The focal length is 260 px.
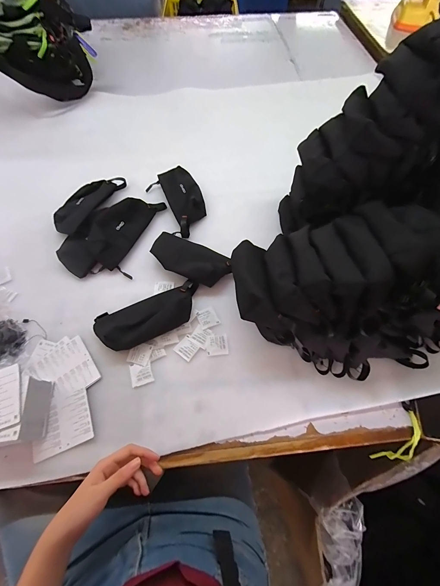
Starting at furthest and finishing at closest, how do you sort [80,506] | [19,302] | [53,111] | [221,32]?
[221,32] > [53,111] > [19,302] > [80,506]

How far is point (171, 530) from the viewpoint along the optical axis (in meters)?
0.40

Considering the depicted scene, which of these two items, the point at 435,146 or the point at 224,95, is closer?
the point at 435,146

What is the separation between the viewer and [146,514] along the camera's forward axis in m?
0.43

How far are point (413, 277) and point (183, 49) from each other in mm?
1498

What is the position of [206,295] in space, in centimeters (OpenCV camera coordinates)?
(-2.8, 0.6, 56.4)

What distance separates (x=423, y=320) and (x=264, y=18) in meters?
1.71

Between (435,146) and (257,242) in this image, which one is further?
(257,242)

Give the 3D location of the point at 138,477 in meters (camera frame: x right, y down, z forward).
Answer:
(-0.125, 0.283, 0.401)

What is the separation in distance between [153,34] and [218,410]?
169.4 centimetres

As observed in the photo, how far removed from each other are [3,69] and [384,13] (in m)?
1.67

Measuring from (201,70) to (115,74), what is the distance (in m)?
0.42

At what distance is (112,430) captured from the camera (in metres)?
0.44

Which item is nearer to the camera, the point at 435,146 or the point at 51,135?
the point at 435,146

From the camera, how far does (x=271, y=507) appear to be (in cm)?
94.4

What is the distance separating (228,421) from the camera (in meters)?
0.45

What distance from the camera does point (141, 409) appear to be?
454 mm

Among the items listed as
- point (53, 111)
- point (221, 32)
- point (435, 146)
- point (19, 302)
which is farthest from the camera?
point (221, 32)

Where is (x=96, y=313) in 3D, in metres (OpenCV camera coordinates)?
(-0.251, 0.041, 0.532)

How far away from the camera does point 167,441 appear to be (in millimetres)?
434

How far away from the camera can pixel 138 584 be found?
0.976ft

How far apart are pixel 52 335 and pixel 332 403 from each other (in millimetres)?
545

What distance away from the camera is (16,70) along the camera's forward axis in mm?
822
